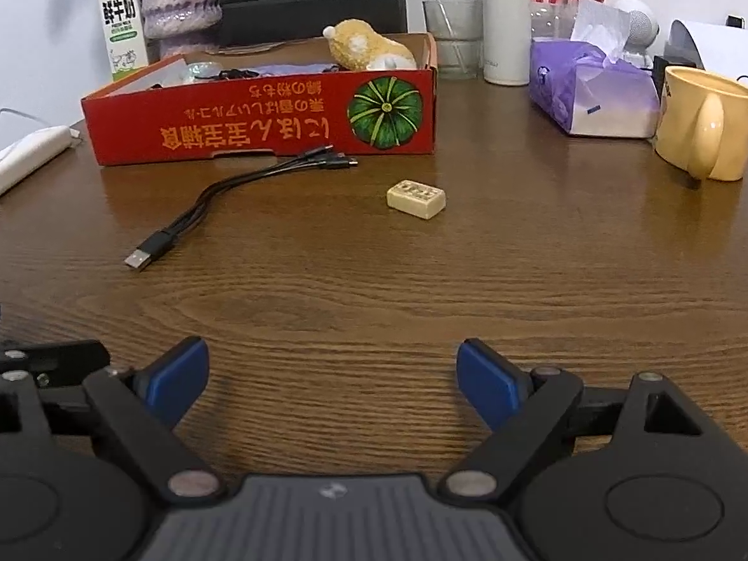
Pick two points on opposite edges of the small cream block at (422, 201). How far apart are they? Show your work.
Real span: about 3.7 cm
Edges: (387, 190), (444, 208)
Apparent span = sqrt((444 - 387)^2 + (208 - 190)^2) = 60 px
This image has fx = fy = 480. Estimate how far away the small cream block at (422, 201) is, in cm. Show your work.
Distance from the camera = focal length * real span / apparent span = 480 * 3.7 / 60 = 29.6 cm
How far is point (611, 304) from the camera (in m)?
0.198
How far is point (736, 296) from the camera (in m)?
0.184
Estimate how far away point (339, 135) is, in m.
0.370
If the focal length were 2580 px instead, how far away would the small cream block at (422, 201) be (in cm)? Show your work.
Distance from the camera = focal length * real span / apparent span = 2580 * 3.7 / 60 = 159.1 cm
